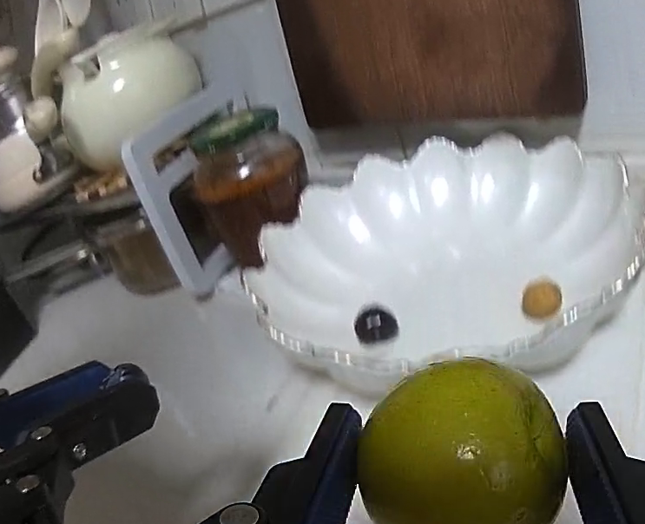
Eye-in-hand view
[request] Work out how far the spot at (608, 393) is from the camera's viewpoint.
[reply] Roughly 26.6 centimetres
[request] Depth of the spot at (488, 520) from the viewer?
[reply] Roughly 9.3 centimetres
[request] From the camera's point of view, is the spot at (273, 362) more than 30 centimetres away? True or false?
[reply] True
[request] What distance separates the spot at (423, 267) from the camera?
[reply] Roughly 42.2 centimetres
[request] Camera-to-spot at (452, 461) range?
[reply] Roughly 9.6 centimetres
